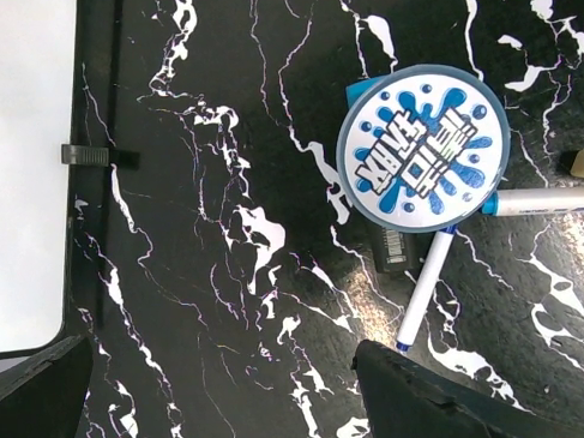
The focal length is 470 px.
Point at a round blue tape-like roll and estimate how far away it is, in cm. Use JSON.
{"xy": [423, 144], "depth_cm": 18.2}
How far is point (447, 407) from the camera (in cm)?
8.9
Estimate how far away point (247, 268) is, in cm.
31.1
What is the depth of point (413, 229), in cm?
18.9
